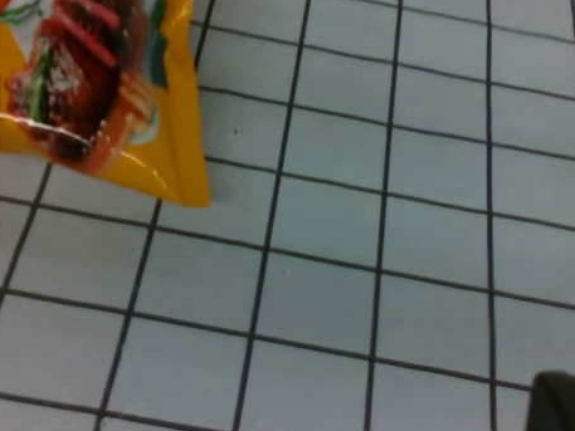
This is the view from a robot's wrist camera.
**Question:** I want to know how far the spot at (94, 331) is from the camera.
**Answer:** 28.5 centimetres

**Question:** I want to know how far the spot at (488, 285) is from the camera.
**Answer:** 31.9 centimetres

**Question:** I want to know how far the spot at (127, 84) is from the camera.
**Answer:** 28.0 centimetres

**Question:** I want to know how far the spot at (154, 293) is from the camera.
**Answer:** 29.6 centimetres

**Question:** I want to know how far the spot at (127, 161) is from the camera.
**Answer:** 28.1 centimetres

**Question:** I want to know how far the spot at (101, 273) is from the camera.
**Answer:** 29.7 centimetres

